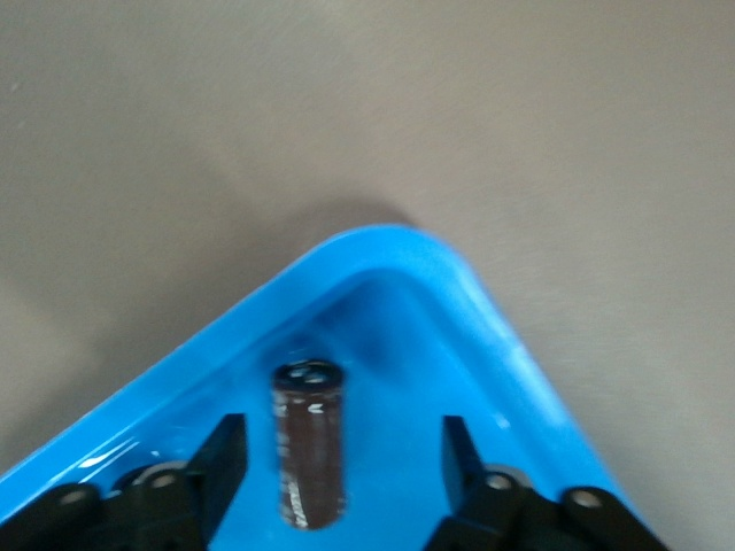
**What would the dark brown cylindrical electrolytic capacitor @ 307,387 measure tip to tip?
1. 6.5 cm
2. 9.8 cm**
1. 6.5 cm

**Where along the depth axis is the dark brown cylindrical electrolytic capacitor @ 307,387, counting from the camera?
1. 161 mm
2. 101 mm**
1. 161 mm

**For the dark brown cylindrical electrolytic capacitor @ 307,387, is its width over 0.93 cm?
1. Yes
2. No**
1. Yes

